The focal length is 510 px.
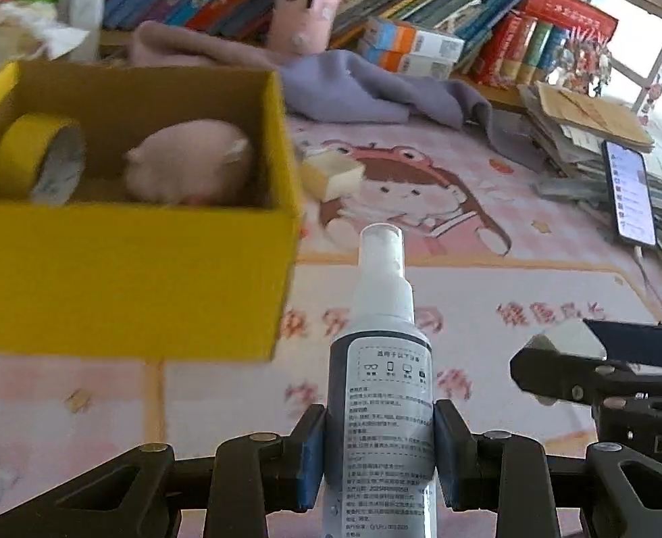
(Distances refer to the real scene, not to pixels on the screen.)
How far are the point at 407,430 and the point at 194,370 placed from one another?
0.21 meters

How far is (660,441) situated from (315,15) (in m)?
0.64

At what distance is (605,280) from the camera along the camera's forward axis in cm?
49.7

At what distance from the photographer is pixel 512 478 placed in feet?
0.26

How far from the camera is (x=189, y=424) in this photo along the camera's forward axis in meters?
0.27

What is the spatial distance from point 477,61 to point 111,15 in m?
0.60

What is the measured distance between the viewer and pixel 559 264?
0.49 m

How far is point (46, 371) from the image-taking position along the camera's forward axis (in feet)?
0.90

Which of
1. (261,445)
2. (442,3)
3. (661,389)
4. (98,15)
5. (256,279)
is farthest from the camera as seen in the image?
(442,3)

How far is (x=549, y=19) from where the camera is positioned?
75.6 cm

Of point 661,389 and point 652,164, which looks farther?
point 652,164

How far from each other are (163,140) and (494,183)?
1.333ft

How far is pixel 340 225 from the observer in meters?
0.45

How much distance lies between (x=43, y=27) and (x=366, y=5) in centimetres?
46.5

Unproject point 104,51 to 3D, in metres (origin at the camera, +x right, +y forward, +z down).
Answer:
(-0.320, 0.604, -0.301)

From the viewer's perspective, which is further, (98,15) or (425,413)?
(98,15)

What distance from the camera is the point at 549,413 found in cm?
33.6

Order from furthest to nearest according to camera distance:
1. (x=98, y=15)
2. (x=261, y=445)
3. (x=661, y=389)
1. (x=98, y=15)
2. (x=661, y=389)
3. (x=261, y=445)

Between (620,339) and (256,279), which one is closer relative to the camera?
(620,339)

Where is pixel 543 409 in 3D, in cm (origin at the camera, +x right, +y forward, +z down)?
(15.5, 33.8, 10.4)

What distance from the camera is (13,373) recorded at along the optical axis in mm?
264

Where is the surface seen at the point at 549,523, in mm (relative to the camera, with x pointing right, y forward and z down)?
(32, 62, 38)

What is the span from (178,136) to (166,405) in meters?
0.20
